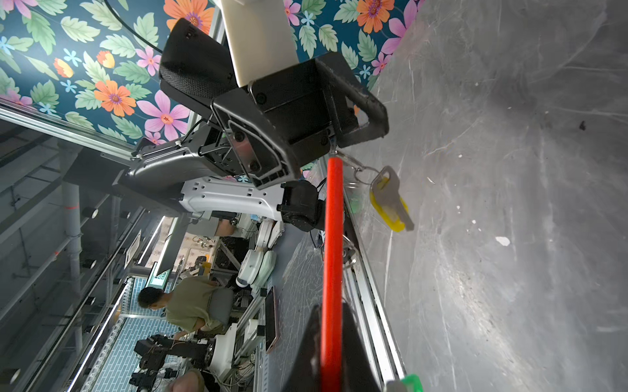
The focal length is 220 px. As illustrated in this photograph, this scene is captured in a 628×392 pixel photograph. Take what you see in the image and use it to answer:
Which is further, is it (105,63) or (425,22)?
(105,63)

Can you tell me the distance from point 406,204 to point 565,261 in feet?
0.644

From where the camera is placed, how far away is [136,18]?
50.1cm

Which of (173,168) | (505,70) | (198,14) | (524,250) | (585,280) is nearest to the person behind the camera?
(585,280)

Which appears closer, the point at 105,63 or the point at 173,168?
the point at 173,168

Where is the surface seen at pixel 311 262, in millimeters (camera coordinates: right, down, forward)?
(-46, 180, 573)

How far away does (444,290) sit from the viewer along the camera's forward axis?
0.273 m

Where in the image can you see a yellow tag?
(396, 226)

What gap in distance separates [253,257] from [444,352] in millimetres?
691

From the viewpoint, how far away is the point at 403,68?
0.495 metres

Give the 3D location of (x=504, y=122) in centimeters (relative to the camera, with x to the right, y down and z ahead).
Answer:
(21.5, -7.6, 27.1)

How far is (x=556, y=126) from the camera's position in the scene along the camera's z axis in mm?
225

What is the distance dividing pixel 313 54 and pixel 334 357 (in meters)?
0.666

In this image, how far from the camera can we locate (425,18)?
0.481m

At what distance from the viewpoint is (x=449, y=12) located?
421 millimetres

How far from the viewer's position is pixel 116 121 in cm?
61.3

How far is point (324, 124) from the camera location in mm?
185

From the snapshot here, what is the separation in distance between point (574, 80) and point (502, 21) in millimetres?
151
